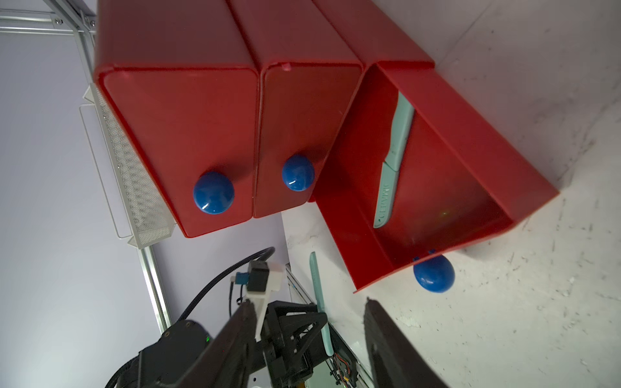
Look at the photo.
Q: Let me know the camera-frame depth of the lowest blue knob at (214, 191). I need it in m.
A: Roughly 0.165 meters from the viewpoint.
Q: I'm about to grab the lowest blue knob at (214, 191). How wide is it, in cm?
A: 3.0 centimeters, roughly.
